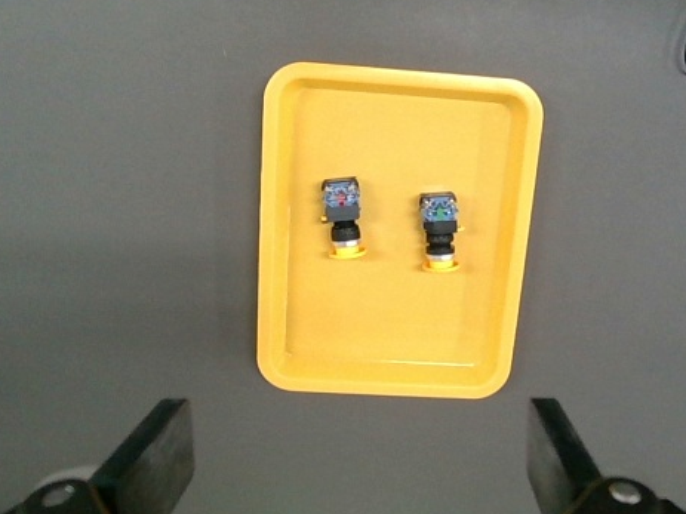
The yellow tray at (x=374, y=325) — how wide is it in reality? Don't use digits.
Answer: two hundred sixty-three millimetres
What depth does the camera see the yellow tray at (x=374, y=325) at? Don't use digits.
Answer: six hundred eighteen millimetres
